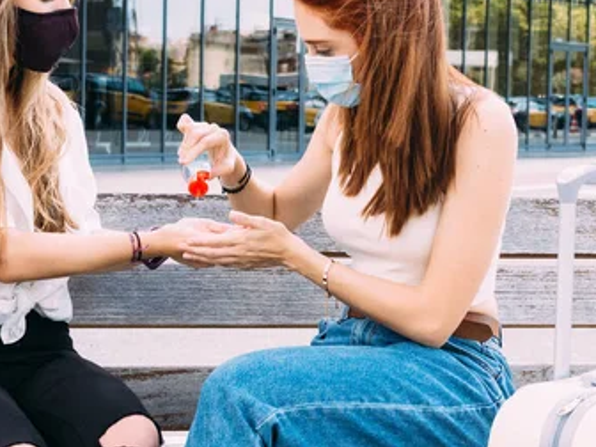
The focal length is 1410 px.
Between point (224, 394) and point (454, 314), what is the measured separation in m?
0.54

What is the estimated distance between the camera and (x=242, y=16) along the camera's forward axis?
27.5 metres

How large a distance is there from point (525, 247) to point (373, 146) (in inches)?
33.2

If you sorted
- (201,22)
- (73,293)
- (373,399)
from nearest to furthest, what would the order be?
(373,399), (73,293), (201,22)

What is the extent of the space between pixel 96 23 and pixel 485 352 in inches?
882

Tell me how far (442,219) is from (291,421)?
0.57m

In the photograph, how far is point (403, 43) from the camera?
10.3 ft

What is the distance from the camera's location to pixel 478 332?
313 cm

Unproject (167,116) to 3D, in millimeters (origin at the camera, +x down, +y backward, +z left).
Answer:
(-2005, -26284, 2436)

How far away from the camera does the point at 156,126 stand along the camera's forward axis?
26.0 meters

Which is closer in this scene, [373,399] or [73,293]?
[373,399]

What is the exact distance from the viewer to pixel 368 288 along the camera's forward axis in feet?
9.83

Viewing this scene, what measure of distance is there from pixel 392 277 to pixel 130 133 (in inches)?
891

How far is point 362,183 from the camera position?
10.5 feet

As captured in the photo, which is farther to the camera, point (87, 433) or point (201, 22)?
point (201, 22)

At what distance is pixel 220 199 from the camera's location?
3.83 metres

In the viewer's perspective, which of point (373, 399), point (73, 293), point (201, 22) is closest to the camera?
point (373, 399)

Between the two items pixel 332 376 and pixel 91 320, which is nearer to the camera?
pixel 332 376

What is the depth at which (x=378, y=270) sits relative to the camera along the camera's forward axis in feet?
10.4

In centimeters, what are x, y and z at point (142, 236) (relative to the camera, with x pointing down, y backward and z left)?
(3, -319, 35)

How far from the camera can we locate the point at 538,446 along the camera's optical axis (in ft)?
8.08

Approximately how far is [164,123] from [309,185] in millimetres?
22752

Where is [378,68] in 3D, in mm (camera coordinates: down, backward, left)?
(-347, -3147, -180)
